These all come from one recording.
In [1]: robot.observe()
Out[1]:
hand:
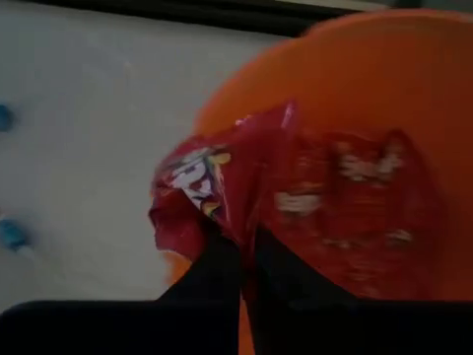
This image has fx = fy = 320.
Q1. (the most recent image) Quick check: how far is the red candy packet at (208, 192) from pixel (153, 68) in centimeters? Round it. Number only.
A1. 23

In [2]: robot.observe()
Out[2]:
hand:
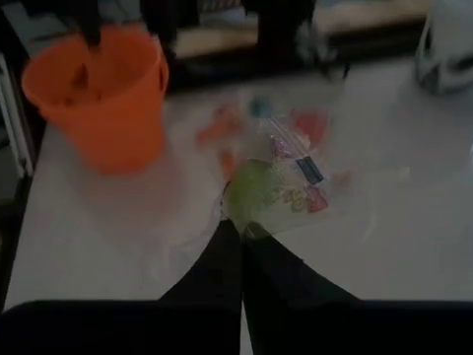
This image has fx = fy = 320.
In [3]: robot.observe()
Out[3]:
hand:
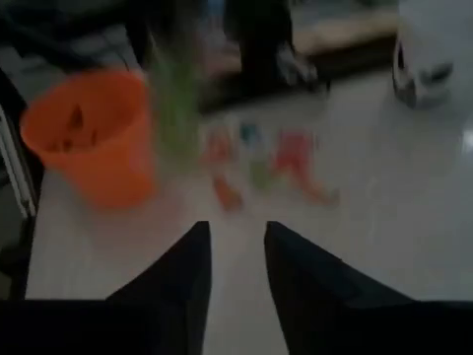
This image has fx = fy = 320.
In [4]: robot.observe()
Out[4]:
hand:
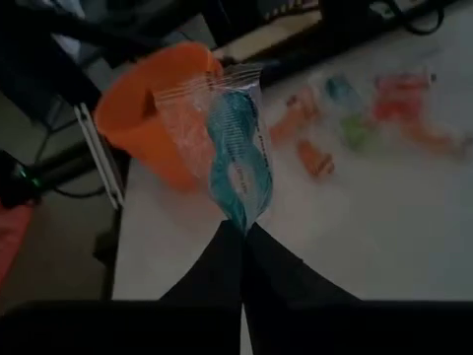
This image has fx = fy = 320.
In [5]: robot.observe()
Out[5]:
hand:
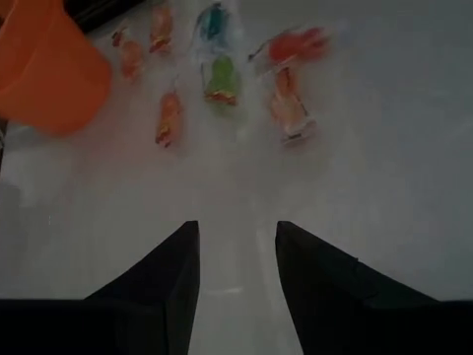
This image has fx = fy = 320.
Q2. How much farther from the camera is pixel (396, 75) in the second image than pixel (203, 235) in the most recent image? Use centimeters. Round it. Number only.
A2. 25

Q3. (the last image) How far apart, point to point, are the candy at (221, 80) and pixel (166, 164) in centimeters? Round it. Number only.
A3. 9

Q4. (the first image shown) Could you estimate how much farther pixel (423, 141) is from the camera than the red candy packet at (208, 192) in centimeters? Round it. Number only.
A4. 10

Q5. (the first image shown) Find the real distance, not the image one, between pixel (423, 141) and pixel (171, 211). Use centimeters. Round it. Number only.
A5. 16

